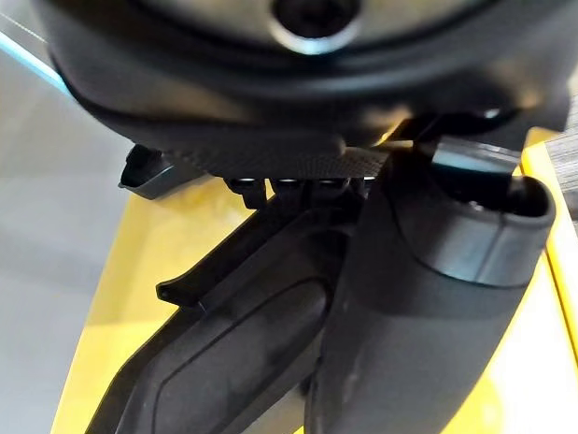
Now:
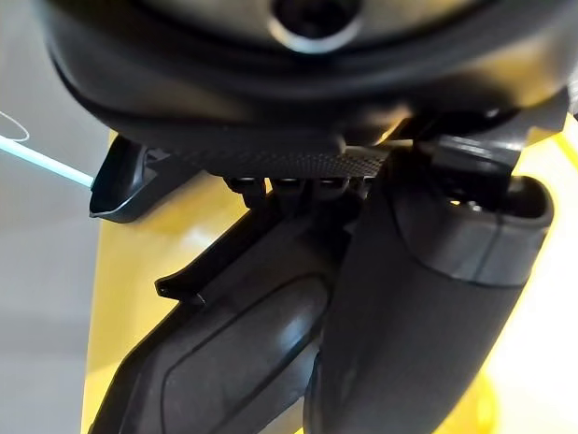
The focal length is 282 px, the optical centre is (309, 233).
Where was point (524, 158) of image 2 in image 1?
hidden
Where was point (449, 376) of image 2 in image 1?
on the gripper
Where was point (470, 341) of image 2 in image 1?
on the gripper
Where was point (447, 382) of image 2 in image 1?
on the gripper
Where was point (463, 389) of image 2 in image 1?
on the gripper
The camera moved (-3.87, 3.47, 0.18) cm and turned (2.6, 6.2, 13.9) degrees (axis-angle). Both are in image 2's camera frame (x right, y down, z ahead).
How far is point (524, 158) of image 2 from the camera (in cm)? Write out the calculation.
In image 1: hidden, so can't triangulate
Depth ≈ 17.5 cm
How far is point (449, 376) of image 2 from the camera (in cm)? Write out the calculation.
In image 1: it moves with the camera, so can't triangulate
Depth ≈ 6.5 cm
